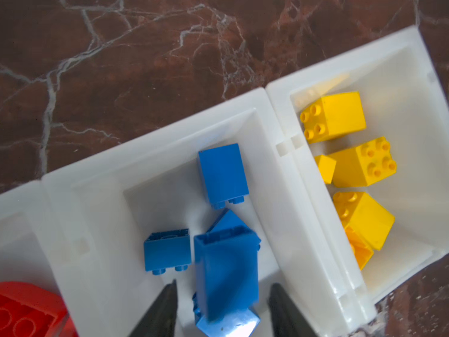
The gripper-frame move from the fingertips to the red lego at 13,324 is 14.1 cm to the left, 5.4 cm down and 1.8 cm forward.
